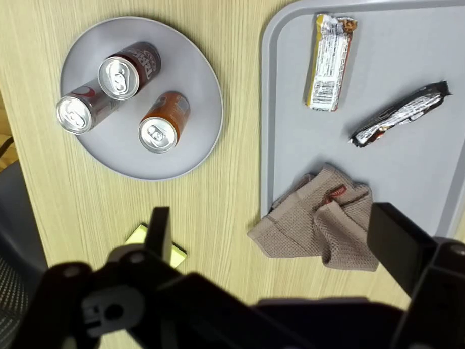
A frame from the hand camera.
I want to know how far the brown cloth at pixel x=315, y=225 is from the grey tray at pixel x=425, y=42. About 0.301 m.
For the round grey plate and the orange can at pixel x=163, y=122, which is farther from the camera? The round grey plate.
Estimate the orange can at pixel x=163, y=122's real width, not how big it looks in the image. About 0.052 m.
